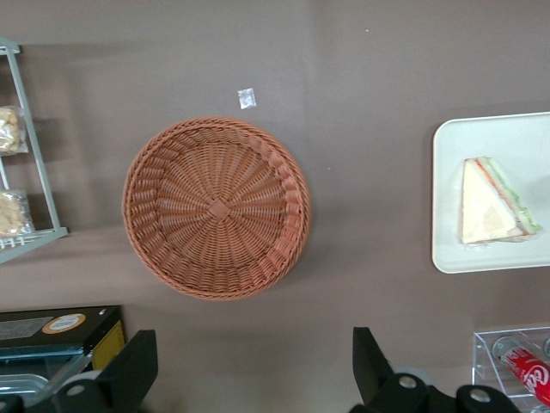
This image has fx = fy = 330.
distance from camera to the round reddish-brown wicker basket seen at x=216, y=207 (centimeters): 55.9
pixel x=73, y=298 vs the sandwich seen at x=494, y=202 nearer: sandwich seen at x=494, y=202
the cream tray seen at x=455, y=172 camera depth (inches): 22.1
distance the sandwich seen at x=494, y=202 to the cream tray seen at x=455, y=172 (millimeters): 83
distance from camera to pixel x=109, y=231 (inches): 23.1
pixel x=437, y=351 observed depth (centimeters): 62.6
